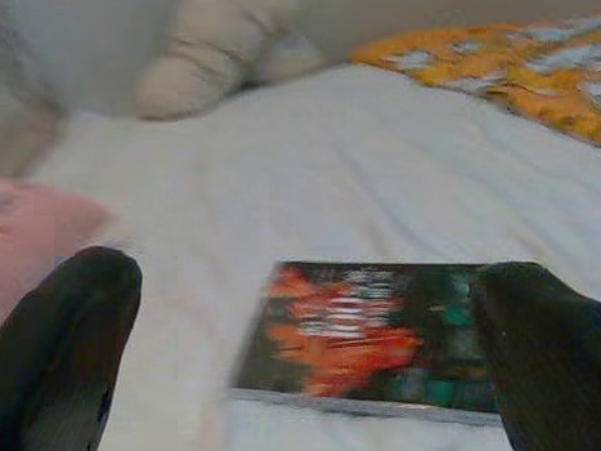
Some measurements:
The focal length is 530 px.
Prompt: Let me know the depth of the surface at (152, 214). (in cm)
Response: Estimated at 63.6 cm.

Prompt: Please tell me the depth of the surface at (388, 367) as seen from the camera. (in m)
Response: 0.346 m or so.

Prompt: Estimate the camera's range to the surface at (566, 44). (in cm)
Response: Estimated at 107.8 cm.

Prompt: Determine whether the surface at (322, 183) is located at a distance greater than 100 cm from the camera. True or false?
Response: false

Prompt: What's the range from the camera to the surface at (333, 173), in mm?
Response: About 674 mm from the camera.

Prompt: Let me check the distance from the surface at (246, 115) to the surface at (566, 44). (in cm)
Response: 64.4 cm or so.

